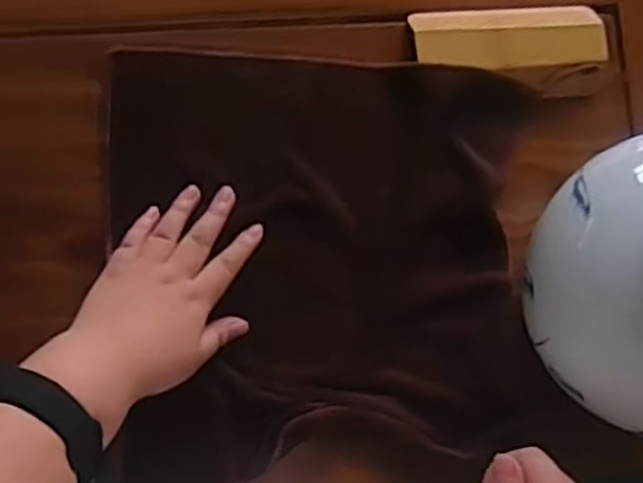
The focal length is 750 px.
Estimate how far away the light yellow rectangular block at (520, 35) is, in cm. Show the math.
Edges: (414, 44), (607, 35)
Physical span ~ 14.7 cm
Span in pixels = sqrt((607 - 414)**2 + (44 - 35)**2) = 193 px
Distance from the camera = focal length * physical span / span in pixels = 750 * 14.7 / 193 = 57.1 cm
